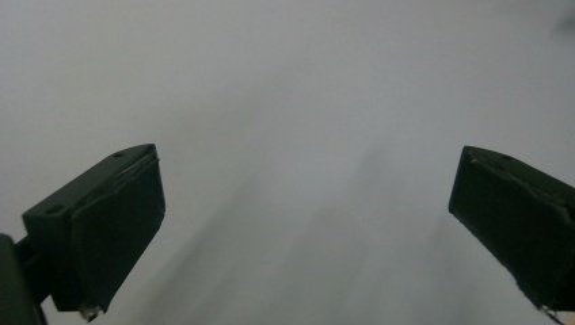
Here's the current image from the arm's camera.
How far is the point at 403,233 from me, looking through this camera? Answer: about 0.126 m
What's the depth of the point at 263,260 in this frame? Answer: about 0.118 m
how far is the point at 315,201 from the point at 130,25 in real life Answer: about 0.159 m
i need the depth for the point at 315,201 Answer: about 0.131 m
